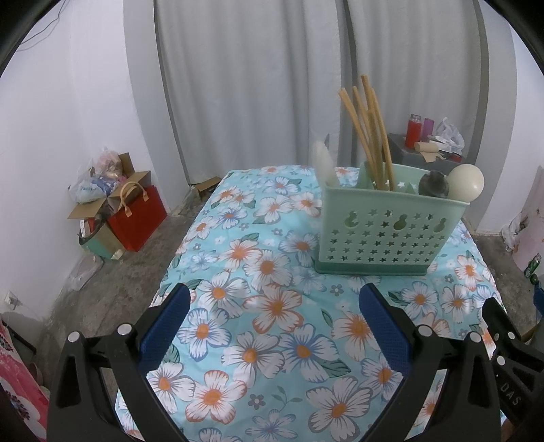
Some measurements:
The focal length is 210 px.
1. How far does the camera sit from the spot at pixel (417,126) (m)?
0.819
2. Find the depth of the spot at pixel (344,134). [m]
1.058
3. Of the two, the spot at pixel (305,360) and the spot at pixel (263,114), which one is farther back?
spot at pixel (263,114)
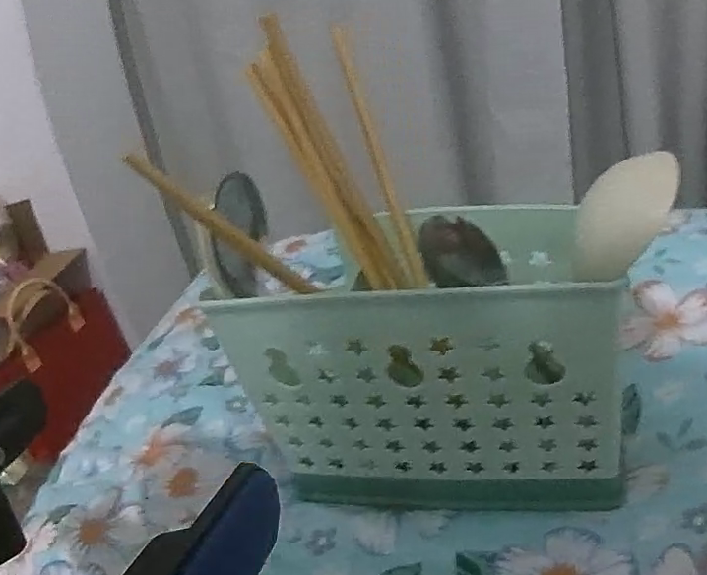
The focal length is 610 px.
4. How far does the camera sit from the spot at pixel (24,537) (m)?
0.350
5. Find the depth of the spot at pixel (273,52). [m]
0.255
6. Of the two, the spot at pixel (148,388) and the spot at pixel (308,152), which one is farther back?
spot at pixel (148,388)
